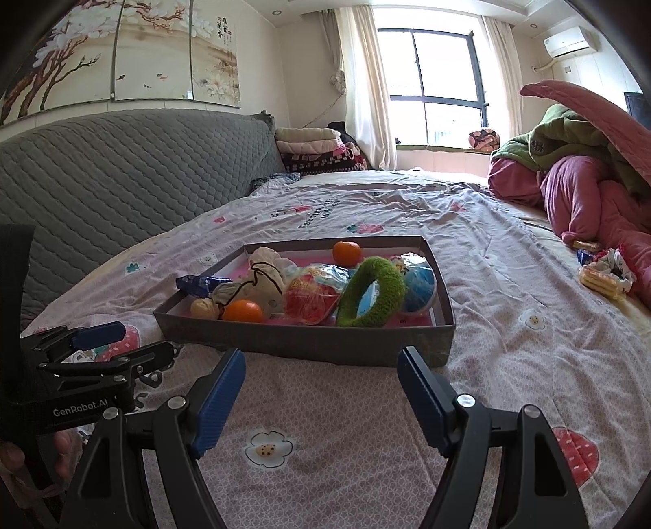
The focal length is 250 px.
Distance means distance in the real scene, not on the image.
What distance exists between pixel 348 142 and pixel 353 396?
91.99 inches

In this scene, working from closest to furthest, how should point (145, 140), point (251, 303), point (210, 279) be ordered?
point (251, 303)
point (210, 279)
point (145, 140)

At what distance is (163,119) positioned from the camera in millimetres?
741

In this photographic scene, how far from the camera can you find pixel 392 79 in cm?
246.4

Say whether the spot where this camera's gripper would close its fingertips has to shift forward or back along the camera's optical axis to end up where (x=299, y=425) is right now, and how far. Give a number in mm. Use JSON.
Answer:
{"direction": "forward", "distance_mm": 22}

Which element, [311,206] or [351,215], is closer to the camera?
[351,215]

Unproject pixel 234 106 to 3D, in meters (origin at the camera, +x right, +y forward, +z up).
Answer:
(-0.691, 1.493, 1.392)

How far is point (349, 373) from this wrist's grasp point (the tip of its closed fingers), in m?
0.07

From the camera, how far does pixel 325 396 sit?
16.8 centimetres

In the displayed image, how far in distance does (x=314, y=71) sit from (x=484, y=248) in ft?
9.77

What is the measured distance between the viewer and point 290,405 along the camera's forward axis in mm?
163

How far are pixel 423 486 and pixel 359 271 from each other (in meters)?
0.18

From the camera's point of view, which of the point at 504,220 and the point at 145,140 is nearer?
the point at 504,220

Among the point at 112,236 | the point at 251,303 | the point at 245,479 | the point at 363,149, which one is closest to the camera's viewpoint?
the point at 245,479

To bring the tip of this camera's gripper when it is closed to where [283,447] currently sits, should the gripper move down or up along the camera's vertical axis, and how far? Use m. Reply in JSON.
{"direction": "down", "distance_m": 0.069}

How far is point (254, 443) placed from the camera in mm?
140

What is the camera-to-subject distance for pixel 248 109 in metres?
1.68

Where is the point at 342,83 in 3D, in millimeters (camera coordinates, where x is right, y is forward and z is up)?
(214, 2071, 2206)

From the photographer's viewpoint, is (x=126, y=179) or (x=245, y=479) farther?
(x=126, y=179)

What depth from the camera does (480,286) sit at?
26.3cm

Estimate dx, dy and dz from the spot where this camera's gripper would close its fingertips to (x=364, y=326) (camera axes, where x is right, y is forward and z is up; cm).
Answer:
(2.9, 4.9, 0.6)

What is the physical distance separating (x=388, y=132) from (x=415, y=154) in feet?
1.41

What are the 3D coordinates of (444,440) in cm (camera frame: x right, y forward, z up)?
(3.8, 6.1, -4.9)

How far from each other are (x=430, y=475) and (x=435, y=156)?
9.930ft

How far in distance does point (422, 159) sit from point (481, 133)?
0.85 m

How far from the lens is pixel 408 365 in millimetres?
102

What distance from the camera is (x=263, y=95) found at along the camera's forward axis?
1.87 m
